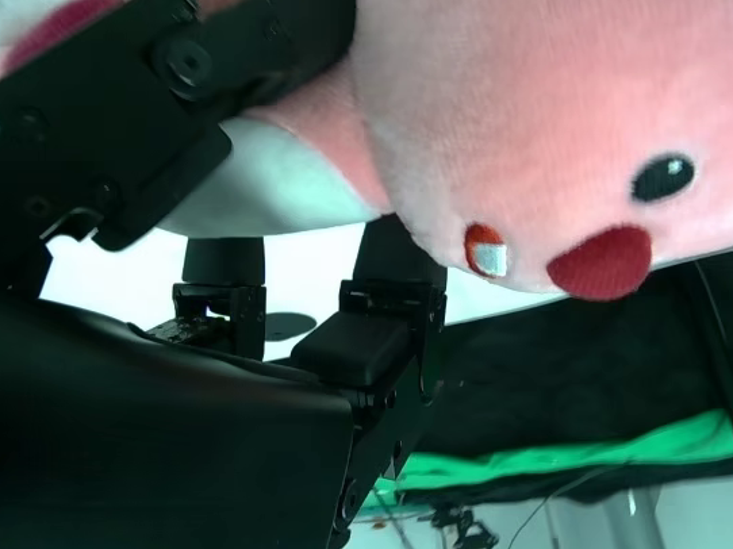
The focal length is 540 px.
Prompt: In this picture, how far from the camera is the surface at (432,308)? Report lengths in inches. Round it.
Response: Close to 5 in.

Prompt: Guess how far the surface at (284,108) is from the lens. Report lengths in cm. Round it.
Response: I'd say 8 cm.

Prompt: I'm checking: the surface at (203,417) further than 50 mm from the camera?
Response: yes

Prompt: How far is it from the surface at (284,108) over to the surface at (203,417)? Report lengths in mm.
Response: I get 46 mm.

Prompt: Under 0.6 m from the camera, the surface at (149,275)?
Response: yes

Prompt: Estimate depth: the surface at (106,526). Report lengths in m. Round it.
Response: Maybe 0.06 m.

